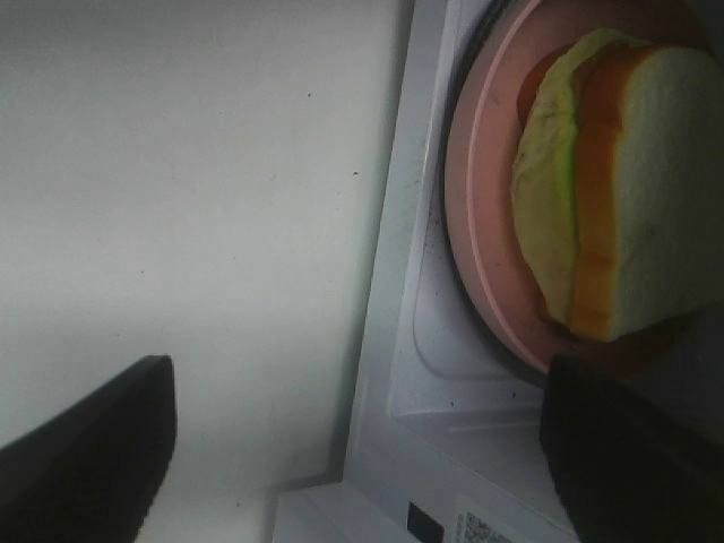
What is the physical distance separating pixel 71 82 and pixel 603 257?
0.24m

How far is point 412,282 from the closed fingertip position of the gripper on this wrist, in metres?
0.14

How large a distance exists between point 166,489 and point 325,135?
0.606ft

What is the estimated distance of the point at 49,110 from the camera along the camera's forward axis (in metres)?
0.23

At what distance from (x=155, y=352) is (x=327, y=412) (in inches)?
3.83

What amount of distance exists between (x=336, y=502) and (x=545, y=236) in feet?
0.52

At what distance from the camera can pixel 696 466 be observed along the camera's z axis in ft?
0.25

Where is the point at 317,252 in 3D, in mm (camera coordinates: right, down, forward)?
(-23, 2, 292)

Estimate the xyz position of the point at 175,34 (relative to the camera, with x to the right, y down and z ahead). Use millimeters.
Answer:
(-82, -94, 249)

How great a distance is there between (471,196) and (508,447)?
11.4 cm

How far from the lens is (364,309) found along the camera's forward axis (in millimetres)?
309

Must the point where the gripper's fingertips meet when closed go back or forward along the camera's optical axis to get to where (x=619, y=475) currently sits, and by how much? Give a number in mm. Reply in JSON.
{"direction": "back", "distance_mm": 28}

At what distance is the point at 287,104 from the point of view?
0.28 metres

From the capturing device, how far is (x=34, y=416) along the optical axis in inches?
9.09

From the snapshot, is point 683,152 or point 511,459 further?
point 683,152

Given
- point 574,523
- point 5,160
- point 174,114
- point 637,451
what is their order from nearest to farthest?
point 637,451
point 574,523
point 5,160
point 174,114

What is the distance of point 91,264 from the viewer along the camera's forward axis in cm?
23.8

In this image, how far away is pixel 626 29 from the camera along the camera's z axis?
0.958 ft

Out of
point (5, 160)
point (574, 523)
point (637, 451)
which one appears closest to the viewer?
point (637, 451)

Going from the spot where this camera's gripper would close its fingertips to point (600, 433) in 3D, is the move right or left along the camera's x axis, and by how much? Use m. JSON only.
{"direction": "right", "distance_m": 0.041}

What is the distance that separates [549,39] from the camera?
27.9 cm

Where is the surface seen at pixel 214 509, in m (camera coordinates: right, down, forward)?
(-0.071, 0.125, 0.274)

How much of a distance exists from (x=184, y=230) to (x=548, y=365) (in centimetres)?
18.0

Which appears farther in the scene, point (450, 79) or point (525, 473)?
point (450, 79)

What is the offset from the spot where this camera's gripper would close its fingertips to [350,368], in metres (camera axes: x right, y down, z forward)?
(-0.007, 0.033, 0.187)

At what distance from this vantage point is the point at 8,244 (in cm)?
22.3

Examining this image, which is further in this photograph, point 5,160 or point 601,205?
point 601,205
